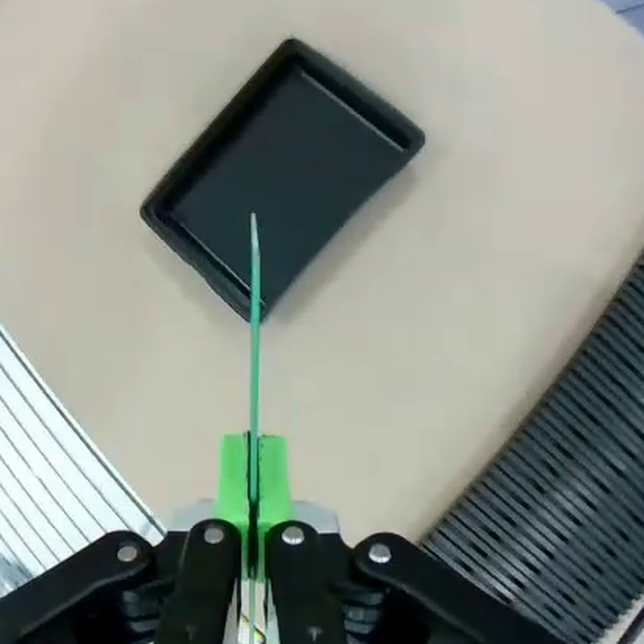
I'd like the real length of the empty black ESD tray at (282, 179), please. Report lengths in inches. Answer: 8
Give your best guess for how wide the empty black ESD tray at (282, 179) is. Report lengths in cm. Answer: 13
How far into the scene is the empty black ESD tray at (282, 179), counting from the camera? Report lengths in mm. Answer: 438
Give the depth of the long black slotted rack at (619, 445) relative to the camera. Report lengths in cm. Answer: 34
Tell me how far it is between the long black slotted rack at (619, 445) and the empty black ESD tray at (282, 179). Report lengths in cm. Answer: 34
